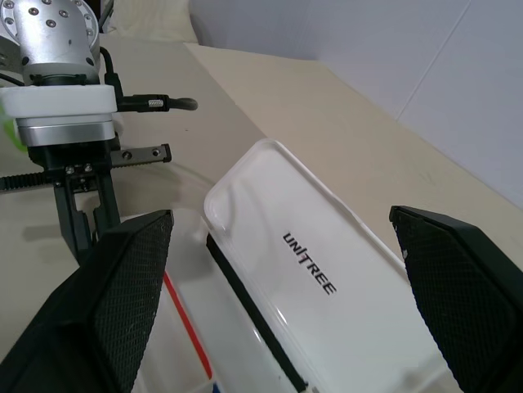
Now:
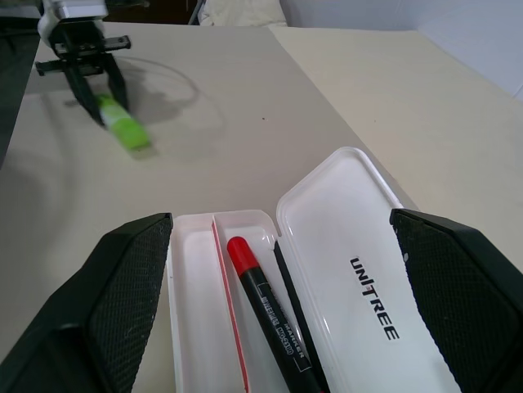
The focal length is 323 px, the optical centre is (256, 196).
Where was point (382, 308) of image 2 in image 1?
[317, 270]
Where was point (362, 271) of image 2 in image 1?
[295, 243]
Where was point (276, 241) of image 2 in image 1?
[209, 235]
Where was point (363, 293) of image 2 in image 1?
[299, 262]
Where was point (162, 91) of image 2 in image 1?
hidden
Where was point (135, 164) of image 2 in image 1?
hidden
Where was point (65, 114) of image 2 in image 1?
out of view
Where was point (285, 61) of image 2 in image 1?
[202, 74]
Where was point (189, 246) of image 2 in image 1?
hidden
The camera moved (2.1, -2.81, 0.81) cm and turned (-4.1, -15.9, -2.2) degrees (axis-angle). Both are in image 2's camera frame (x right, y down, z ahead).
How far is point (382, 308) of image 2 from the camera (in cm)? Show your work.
In image 1: (317, 270)
Lens distortion: small
Without the rotation = (317, 270) rotated by (4.1, 15.9, 2.2) degrees = (413, 256)
Shift in y = 256 - 308 = -52 px
Pixels from centre = 256 - 196 = 60 px
Depth = (focal length * move down - pixels from centre * move ahead) / shift = (323 * (-2.81) - 60 * 0.81) / (-52) = (-907.63 - 48.6) / (-52) = -956.23 / (-52) = 18.4 cm
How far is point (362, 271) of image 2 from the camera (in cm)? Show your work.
In image 1: (295, 243)
Lens distortion: small
Without the rotation = (295, 243) rotated by (4.1, 15.9, 2.2) degrees = (389, 225)
Shift in y = 225 - 271 = -46 px
Pixels from centre = 225 - 196 = 29 px
Depth = (focal length * move down - pixels from centre * move ahead) / shift = (323 * (-2.81) - 29 * 0.81) / (-46) = (-907.63 - 23.49) / (-46) = -931.12 / (-46) = 20.2 cm
